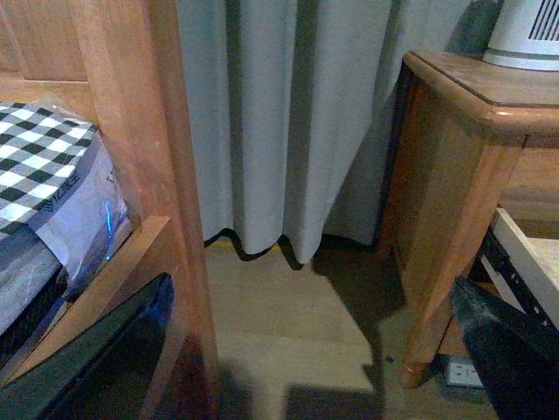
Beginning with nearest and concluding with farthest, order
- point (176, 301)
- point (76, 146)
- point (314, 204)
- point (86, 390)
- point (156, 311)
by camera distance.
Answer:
point (86, 390), point (156, 311), point (76, 146), point (176, 301), point (314, 204)

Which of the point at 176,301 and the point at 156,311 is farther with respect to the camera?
the point at 176,301

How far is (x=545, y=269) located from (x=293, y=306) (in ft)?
1.815

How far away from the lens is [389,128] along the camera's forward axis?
75.8 centimetres

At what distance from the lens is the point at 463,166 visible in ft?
1.390

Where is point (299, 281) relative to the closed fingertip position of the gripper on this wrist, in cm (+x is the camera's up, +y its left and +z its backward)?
(-14.6, -4.1, -78.0)

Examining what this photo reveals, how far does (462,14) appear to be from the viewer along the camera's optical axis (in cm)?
63.6

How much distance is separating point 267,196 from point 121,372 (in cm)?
75.9

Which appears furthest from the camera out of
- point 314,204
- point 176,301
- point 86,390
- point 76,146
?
point 314,204

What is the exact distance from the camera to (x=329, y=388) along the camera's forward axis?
0.634 m

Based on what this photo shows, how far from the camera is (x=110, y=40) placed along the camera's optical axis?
10.29 inches

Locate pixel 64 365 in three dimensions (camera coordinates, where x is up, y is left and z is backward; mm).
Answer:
(-28, 41, -65)

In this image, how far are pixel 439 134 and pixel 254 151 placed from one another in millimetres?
379

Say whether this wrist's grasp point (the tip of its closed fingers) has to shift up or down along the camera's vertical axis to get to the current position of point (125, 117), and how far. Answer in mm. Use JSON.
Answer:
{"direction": "up", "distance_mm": 104}

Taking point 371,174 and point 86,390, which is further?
point 371,174

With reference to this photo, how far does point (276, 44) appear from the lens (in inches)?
25.38

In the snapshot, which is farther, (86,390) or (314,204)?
(314,204)

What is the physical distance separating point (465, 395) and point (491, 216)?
1.272 ft

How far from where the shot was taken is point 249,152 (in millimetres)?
764

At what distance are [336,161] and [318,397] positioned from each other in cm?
49.6

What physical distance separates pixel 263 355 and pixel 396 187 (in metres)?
0.462

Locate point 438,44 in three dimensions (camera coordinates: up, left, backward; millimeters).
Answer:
(326, -304, -661)

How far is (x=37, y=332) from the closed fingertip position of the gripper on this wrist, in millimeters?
221

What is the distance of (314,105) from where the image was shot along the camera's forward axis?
0.696 metres

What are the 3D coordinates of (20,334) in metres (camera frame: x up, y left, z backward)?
(-0.075, 0.163, -0.217)

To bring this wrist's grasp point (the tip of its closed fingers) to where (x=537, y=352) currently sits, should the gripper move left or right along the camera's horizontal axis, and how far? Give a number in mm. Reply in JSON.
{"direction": "right", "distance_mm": 44}

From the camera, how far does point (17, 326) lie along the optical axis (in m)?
0.217
